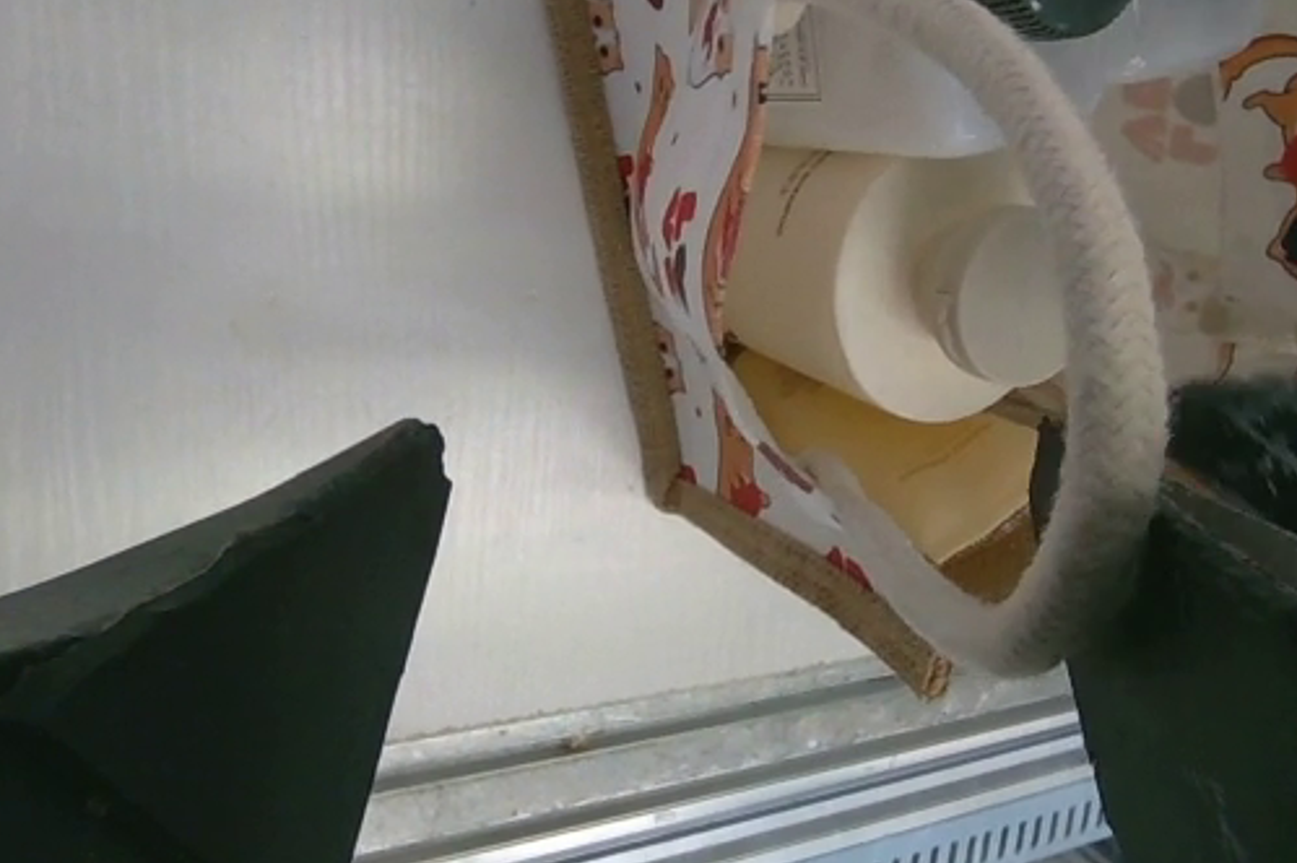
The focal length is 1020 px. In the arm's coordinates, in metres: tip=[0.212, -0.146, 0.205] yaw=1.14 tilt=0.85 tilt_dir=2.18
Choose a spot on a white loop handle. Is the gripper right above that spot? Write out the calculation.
White loop handle: at (1077, 580)
Where the gripper would land: (441, 277)
Gap right in the picture: about 0.012 m
Gap up in the picture: about -0.004 m
Picture right, in the arm's axes = (cos(yaw), sin(yaw)) = (cos(1.14), sin(1.14)) = (0.418, 0.909)
Picture up, in the arm's axes = (-sin(yaw), cos(yaw)) = (-0.909, 0.418)
Move = gap right * picture right + gap up * picture up = 0.012 * (0.418, 0.909) + (-0.004) * (-0.909, 0.418) = (0.009, 0.009) m
New position = tip + move = (0.212, -0.146) + (0.009, 0.009) = (0.221, -0.137) m
Length of the move = sqrt(0.009^2 + 0.009^2) = 0.013 m
Lined up (within 0.02 m)? 0.013 < 0.02, so yes
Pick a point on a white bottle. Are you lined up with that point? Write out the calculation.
White bottle: at (890, 276)
Where the gripper would land: (441, 277)
Gap right in the picture: about 0.069 m
Gap up in the picture: about 0.012 m
Picture right, in the arm's axes = (cos(yaw), sin(yaw)) = (cos(1.14), sin(1.14)) = (0.418, 0.909)
Picture up, in the arm's axes = (-sin(yaw), cos(yaw)) = (-0.909, 0.418)
Move = gap right * picture right + gap up * picture up = 0.069 * (0.418, 0.909) + 0.012 * (-0.909, 0.418) = (0.018, 0.068) m
New position = tip + move = (0.212, -0.146) + (0.018, 0.068) = (0.230, -0.078) m
Length of the move = sqrt(0.018^2 + 0.068^2) = 0.070 m
Lined up (within 0.02 m)? 0.070 >= 0.02, so no
